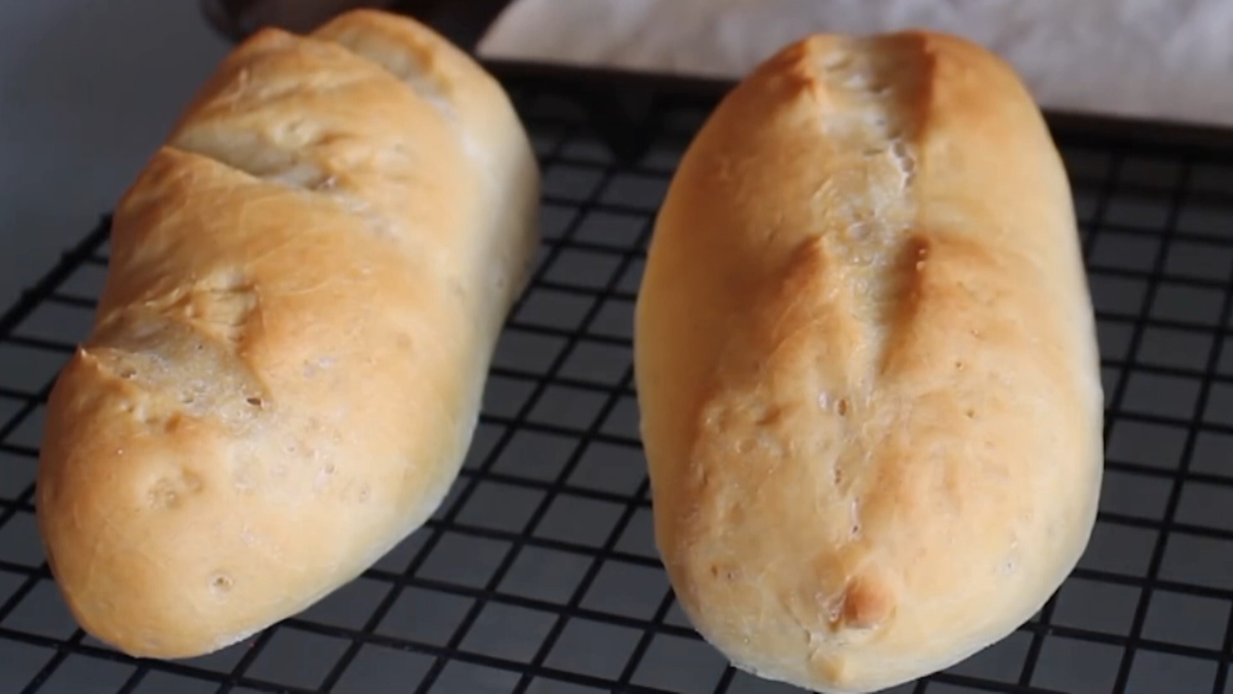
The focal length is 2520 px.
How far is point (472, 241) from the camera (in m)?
0.644
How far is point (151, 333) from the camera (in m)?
0.577
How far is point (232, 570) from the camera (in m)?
0.555
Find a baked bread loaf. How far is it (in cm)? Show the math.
Location: (284, 336)
Opposite edges: (126, 647), (437, 35)
Size in pixels = sqrt((437 - 126)^2 + (647 - 35)^2) = 686 px
Real size: about 16.0 cm
Depth = focal length * real size / size in pixels = 2520 * 16.0 / 686 = 58.8 cm
